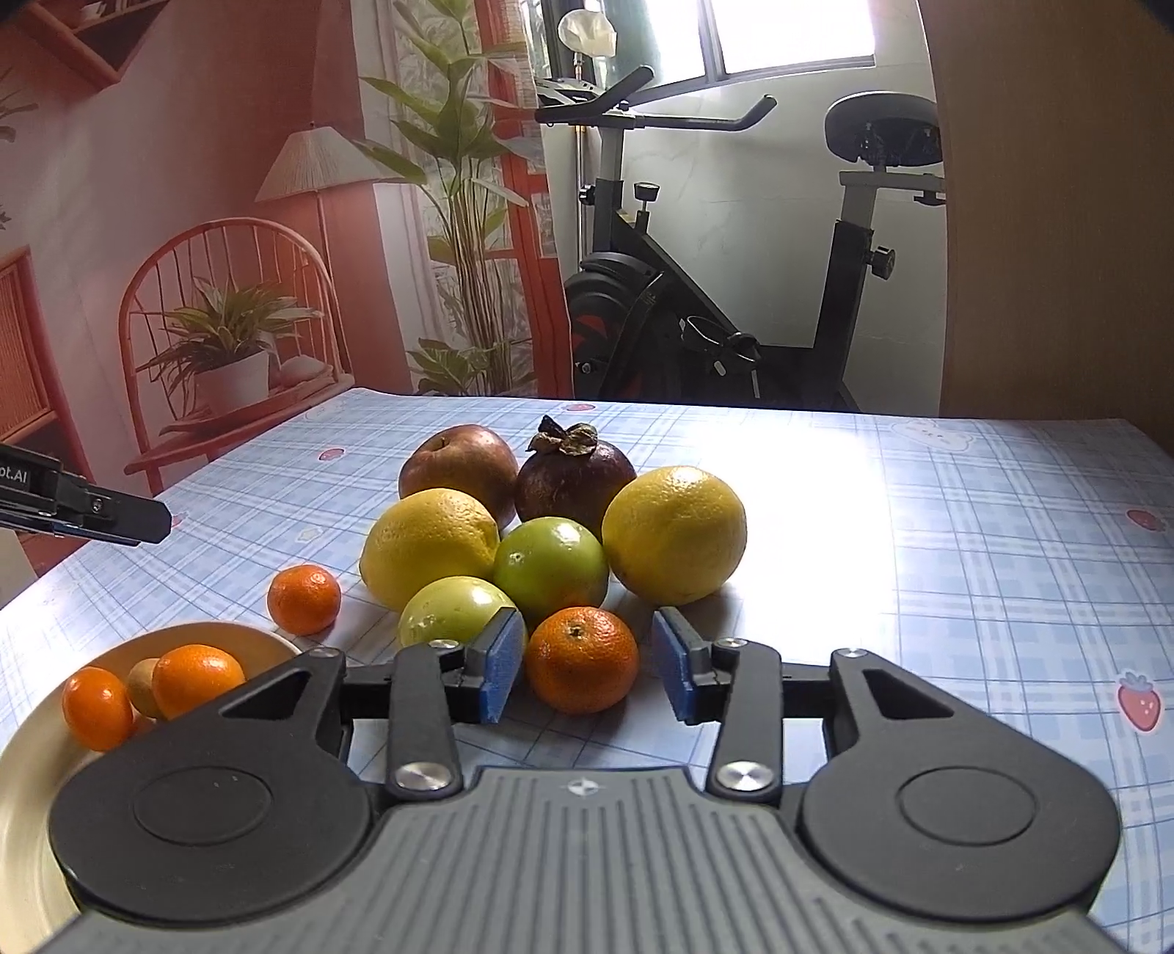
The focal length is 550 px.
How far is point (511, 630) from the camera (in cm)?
12.2
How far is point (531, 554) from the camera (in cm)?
20.3
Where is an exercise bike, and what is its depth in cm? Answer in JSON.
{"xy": [705, 323], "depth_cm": 84.9}
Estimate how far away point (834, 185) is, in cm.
94.6
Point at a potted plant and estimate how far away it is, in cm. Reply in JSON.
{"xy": [228, 360], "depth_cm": 77.2}
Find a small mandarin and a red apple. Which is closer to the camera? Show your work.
Small mandarin: at (582, 659), depth ≈ 16.8 cm
Red apple: at (459, 463), depth ≈ 25.8 cm
Depths: 16.8 < 25.8
Closer: small mandarin
